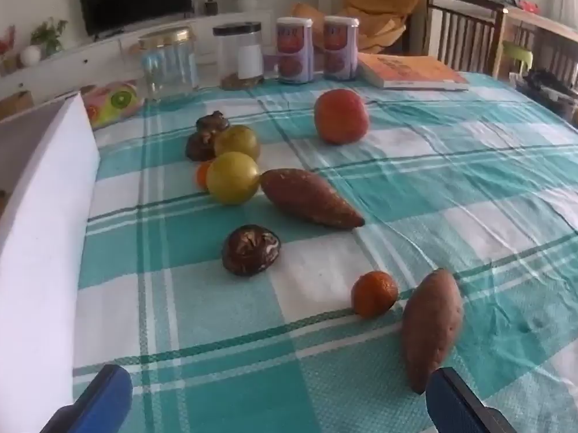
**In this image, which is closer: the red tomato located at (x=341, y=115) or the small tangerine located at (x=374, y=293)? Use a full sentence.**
Between the red tomato located at (x=341, y=115) and the small tangerine located at (x=374, y=293), the lens is nearest to the small tangerine.

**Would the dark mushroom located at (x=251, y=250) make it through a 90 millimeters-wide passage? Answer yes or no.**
yes

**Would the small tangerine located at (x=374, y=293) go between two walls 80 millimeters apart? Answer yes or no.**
yes

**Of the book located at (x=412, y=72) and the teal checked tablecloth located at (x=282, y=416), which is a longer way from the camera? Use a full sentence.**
Of the book located at (x=412, y=72) and the teal checked tablecloth located at (x=282, y=416), the one sitting further away is the book.

